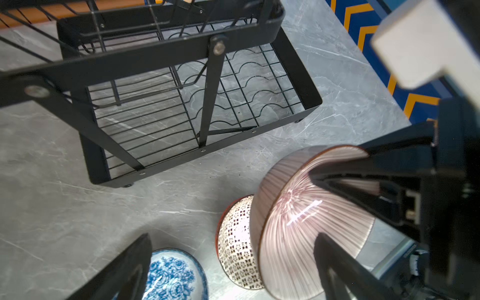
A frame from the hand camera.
right shift needed to reach the dish rack at (x=301, y=72)?
a. No b. Yes
Answer: b
How far in front of the tool tip does the dish rack at (x=301, y=72) sit along the gripper's axis, ignoring sideways offset?
a. 323 mm b. 189 mm c. 552 mm d. 110 mm
Answer: a
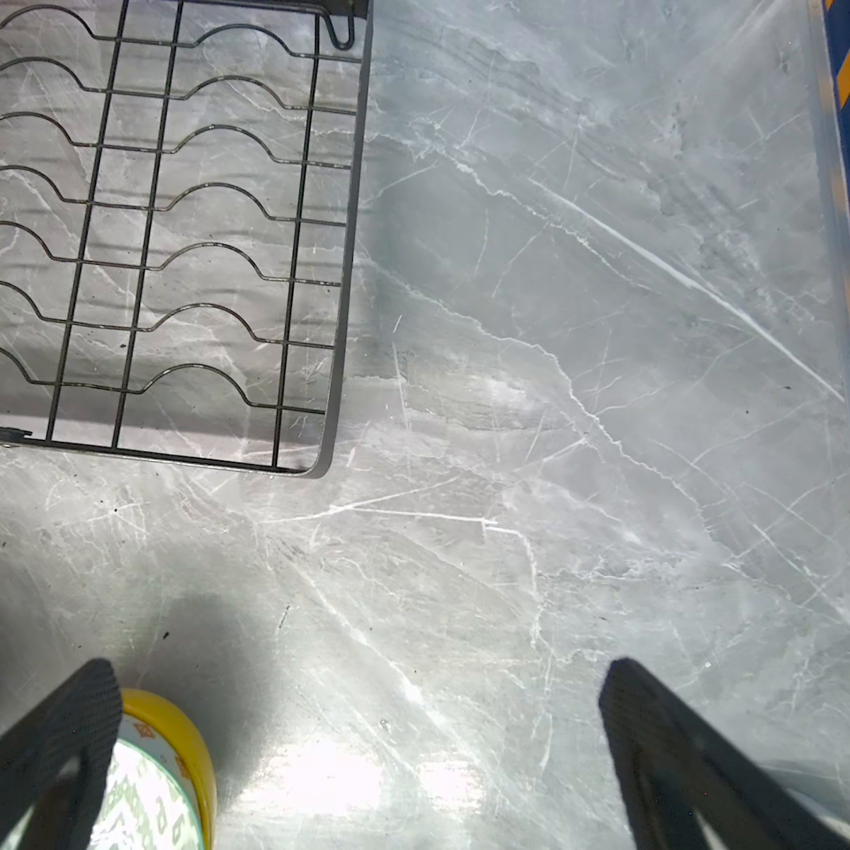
right shift needed to reach the green-white bowl at (x=138, y=802)?
a. No b. Yes
Answer: a
How far in front of the tool tip does the green-white bowl at (x=138, y=802) sit along the gripper's axis, ignoring sideways offset?
a. 9 mm b. 93 mm c. 20 mm d. 43 mm
Answer: d
